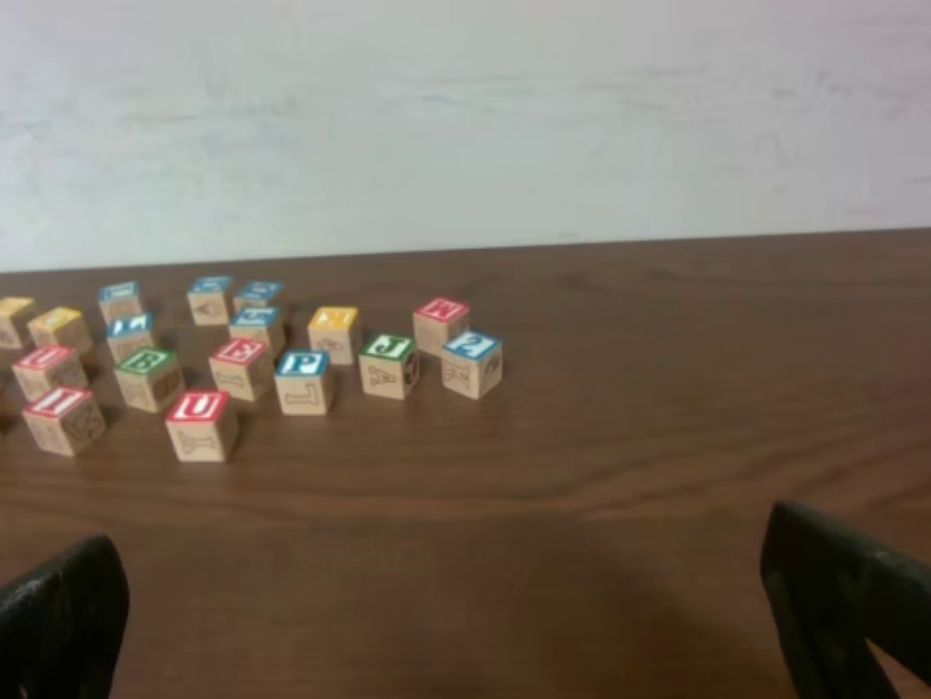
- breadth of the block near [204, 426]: 4 centimetres.
